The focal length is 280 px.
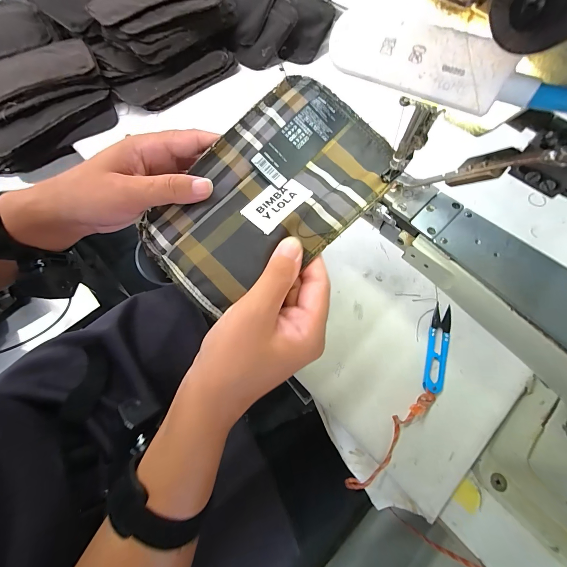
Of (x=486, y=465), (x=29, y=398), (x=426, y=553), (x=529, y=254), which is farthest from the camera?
(x=426, y=553)

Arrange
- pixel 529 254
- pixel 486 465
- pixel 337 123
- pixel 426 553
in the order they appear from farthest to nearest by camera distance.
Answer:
1. pixel 426 553
2. pixel 486 465
3. pixel 337 123
4. pixel 529 254

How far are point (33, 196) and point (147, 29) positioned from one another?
1.272 feet

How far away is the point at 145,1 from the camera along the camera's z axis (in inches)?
17.15

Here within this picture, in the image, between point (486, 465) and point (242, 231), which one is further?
point (486, 465)

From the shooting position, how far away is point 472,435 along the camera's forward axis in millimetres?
275

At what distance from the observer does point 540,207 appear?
0.384m

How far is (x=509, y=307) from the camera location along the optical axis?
0.193m

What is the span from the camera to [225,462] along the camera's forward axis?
1.271 ft

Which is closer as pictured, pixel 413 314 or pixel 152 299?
pixel 413 314

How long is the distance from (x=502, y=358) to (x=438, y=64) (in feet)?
1.002

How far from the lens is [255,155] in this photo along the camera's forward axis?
0.751 ft

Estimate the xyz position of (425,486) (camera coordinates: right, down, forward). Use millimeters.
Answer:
(129, 185, 255)

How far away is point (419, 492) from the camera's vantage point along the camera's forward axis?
256 millimetres

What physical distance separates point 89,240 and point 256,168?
1.352m

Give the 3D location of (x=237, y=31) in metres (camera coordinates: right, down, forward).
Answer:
(-0.085, -0.463, 0.517)

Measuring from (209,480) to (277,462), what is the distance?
236 millimetres

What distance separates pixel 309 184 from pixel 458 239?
0.120 m

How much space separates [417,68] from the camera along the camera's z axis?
4.62 inches

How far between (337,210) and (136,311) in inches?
14.28

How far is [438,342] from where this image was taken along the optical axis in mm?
308

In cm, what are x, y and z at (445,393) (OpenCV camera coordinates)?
(16.8, 11.4, 29.1)

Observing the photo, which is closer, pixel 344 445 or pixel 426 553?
pixel 344 445
